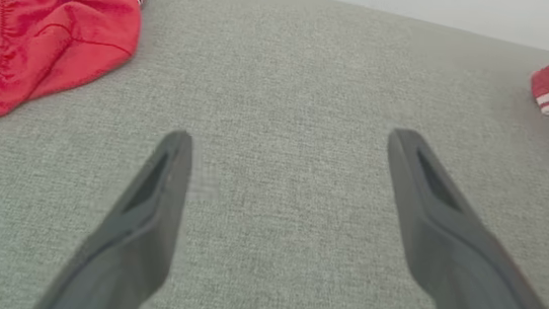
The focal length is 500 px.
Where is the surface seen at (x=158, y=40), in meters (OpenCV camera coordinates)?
(-0.079, -0.079, 0.337)

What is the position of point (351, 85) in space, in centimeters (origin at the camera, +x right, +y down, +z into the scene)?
(5.5, -4.8, 33.6)

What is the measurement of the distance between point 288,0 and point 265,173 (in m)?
0.256

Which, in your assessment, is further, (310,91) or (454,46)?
(454,46)

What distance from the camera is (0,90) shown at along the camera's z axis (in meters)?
0.256

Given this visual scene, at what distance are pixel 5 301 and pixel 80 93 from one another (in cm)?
12.4

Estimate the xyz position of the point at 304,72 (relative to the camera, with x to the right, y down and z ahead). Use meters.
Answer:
(0.022, -0.057, 0.337)

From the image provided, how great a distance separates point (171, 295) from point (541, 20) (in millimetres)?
692

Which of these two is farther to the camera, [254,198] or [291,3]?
[291,3]

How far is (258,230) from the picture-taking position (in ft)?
0.767

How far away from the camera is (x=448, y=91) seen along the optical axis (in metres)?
0.359

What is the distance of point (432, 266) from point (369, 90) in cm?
26.0

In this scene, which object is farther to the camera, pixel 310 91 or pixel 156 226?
pixel 310 91

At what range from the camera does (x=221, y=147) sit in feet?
0.872

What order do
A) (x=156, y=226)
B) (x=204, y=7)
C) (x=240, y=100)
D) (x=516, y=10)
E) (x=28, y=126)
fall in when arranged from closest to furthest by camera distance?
(x=156, y=226)
(x=28, y=126)
(x=240, y=100)
(x=204, y=7)
(x=516, y=10)

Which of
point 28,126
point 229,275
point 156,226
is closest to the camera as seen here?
point 156,226

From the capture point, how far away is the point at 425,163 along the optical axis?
0.314 ft

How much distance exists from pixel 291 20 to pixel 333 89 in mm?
113

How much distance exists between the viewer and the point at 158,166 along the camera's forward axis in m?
0.099

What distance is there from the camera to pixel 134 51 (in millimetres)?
303

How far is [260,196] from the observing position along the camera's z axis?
247 millimetres

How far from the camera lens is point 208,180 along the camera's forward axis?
0.248 m

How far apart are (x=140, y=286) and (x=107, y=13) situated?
0.265m
